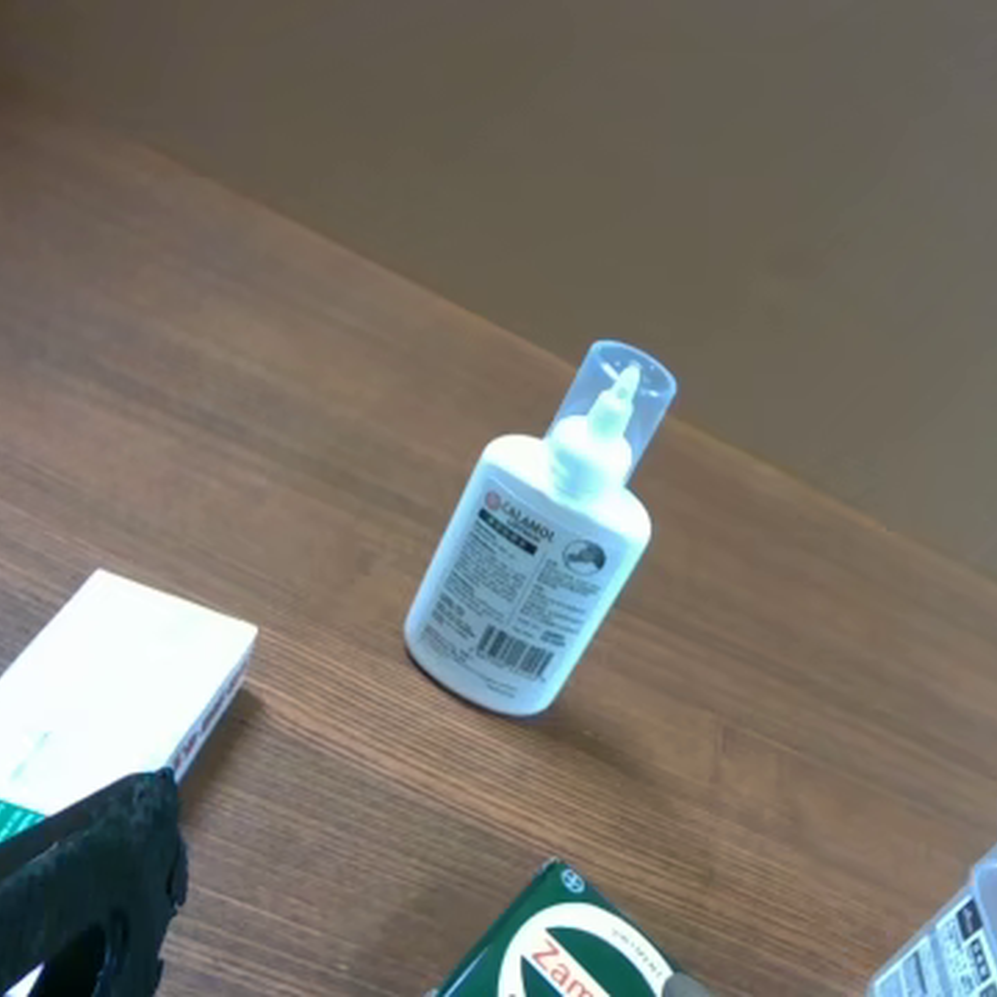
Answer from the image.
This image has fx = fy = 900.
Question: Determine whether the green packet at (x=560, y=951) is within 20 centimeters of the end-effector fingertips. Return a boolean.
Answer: true

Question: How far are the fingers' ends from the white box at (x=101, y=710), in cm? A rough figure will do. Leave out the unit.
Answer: 19

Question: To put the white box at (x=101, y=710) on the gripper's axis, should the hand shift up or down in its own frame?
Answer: down

